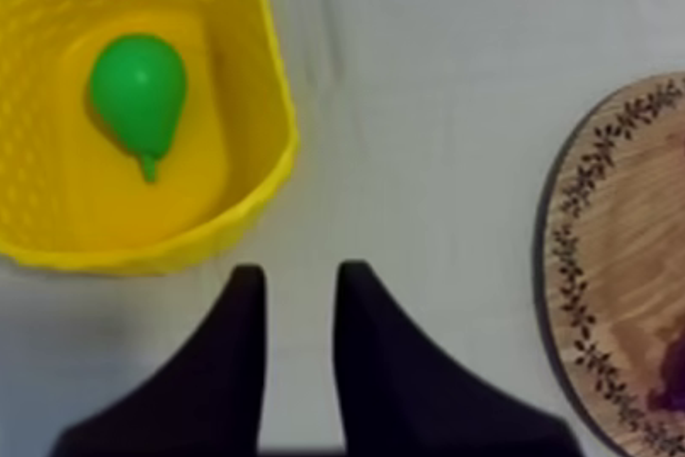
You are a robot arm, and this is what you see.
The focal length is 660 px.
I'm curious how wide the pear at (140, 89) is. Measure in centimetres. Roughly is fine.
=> A gripper closing on the pear at (140, 89) needs an opening of about 7 cm.
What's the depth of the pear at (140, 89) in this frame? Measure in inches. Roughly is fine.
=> Relative to the camera, the pear at (140, 89) sits at a depth of 17 in.
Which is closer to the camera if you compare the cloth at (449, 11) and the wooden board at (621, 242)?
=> Looking at the cloth at (449, 11) and the wooden board at (621, 242), what sits nearer the lens is the wooden board.
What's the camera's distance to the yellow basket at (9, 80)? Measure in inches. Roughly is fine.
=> The yellow basket at (9, 80) lies at roughly 16 in from the camera.
